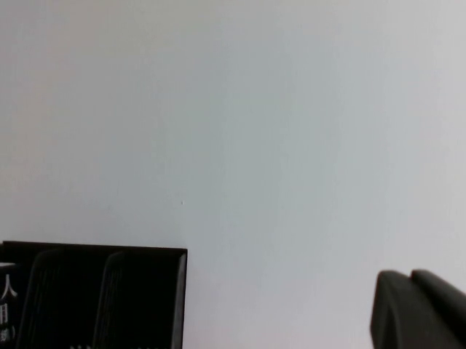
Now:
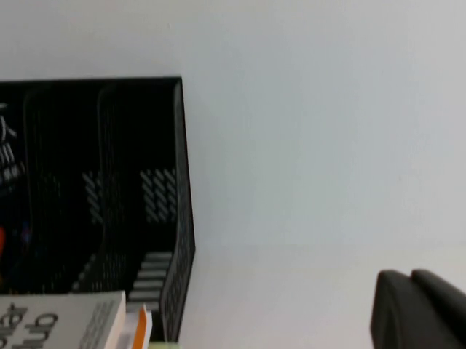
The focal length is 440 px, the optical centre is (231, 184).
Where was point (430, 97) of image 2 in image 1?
hidden
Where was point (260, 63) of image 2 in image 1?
[262, 242]
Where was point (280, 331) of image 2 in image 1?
out of view
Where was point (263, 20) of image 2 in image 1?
[266, 205]
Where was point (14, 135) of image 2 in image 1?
[15, 295]
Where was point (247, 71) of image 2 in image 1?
[249, 249]
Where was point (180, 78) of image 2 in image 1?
[186, 250]
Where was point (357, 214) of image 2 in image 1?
out of view
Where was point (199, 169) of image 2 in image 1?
[193, 346]
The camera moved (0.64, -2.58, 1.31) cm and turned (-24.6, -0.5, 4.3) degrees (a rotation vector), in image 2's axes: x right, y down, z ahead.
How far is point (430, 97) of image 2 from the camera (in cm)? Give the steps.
In image 1: hidden, so can't triangulate
Depth ≈ 56.1 cm
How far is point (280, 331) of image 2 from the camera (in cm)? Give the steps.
In image 1: out of view, so can't triangulate
Depth ≈ 50.5 cm
